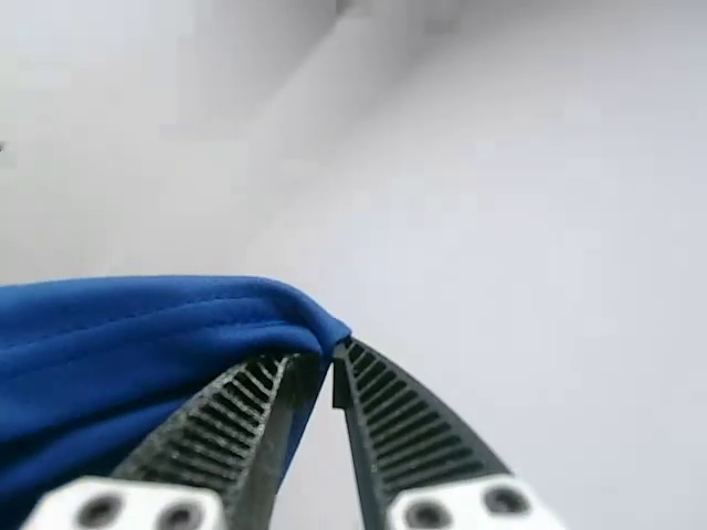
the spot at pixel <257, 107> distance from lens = 0.796 m
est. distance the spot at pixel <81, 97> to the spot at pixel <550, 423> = 0.686 m
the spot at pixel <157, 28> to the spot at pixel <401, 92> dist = 0.358 m
